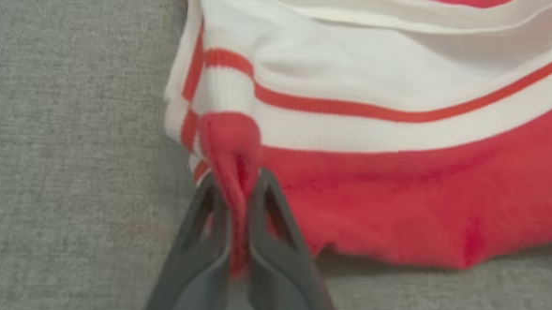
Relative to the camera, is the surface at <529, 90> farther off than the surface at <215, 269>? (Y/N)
Y

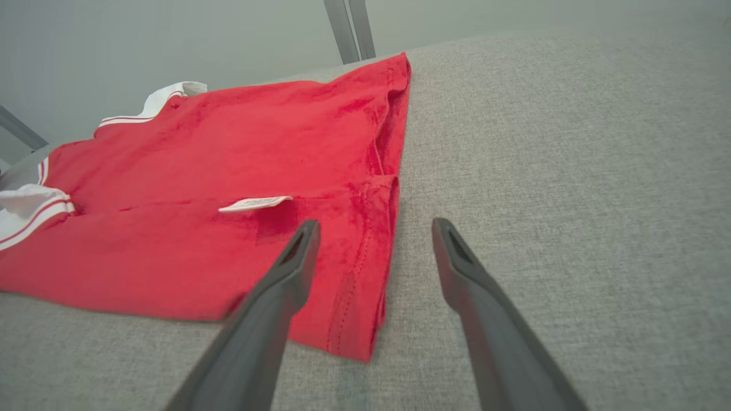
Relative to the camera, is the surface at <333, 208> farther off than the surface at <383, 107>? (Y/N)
N

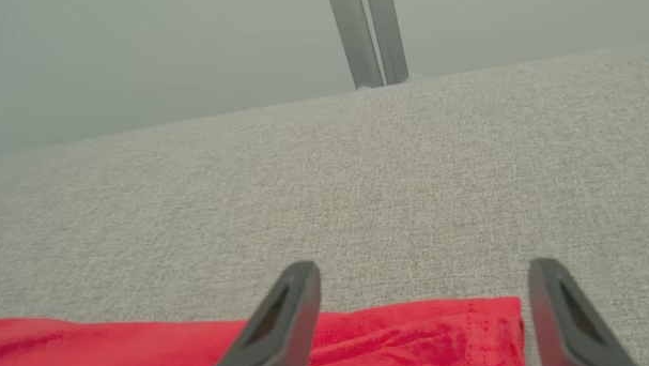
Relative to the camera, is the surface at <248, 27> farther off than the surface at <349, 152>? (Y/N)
Y

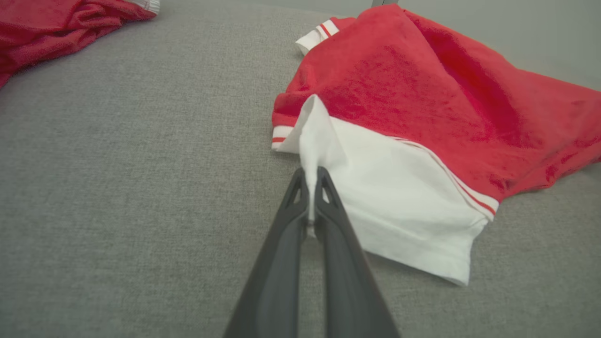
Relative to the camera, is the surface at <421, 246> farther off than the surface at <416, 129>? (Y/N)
N

